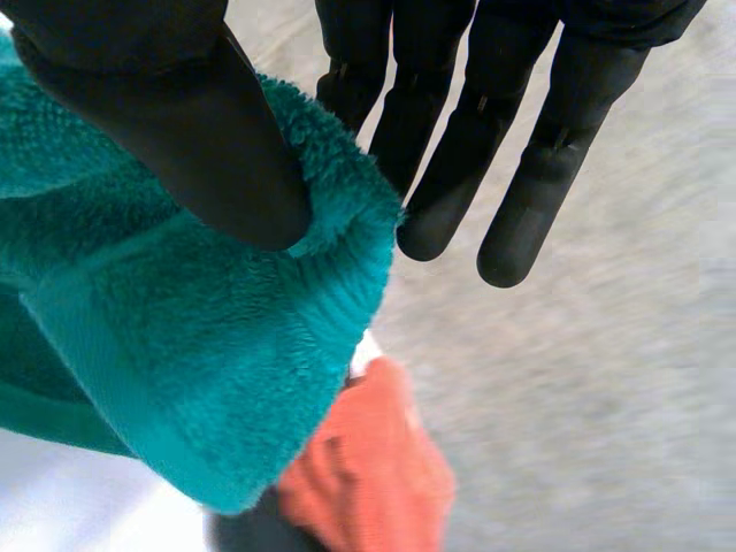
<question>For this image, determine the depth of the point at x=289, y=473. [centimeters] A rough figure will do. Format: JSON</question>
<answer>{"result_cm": 33}</answer>
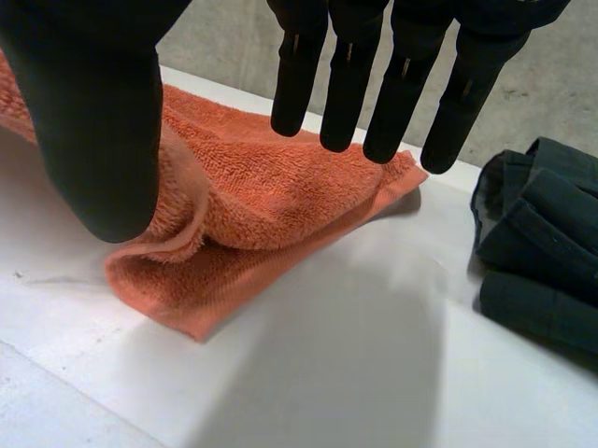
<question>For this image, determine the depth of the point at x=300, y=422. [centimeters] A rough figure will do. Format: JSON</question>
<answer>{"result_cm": 12}</answer>
